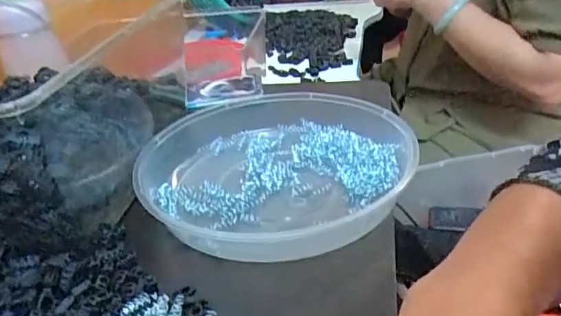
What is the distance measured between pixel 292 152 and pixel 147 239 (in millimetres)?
160

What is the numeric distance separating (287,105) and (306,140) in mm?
58

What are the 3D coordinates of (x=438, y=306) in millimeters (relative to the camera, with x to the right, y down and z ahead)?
(62, 58, 200)

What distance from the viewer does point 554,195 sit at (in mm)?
275

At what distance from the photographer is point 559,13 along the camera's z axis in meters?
0.704

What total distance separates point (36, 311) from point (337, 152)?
10.85 inches

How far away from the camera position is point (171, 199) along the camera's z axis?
0.432 meters

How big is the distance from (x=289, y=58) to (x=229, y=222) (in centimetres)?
70.2

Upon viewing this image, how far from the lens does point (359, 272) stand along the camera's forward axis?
1.147ft

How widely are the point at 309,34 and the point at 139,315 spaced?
0.923 metres

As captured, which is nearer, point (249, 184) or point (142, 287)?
point (142, 287)

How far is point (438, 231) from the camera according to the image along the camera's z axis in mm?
659

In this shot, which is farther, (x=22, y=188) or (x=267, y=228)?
(x=267, y=228)

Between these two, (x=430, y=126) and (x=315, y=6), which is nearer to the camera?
(x=430, y=126)

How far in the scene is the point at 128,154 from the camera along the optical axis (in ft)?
1.438

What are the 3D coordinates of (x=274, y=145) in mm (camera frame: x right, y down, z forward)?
(-6, -12, 505)

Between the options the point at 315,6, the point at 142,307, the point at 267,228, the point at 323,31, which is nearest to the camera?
the point at 142,307

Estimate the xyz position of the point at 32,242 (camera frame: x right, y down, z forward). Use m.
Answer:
(-0.172, 0.058, 0.353)

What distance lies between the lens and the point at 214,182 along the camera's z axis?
45.2 centimetres

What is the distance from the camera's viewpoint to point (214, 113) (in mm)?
523

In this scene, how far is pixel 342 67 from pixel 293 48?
148 mm

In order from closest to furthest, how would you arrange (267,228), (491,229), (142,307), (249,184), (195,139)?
(491,229)
(142,307)
(267,228)
(249,184)
(195,139)

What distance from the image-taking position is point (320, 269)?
0.356 metres
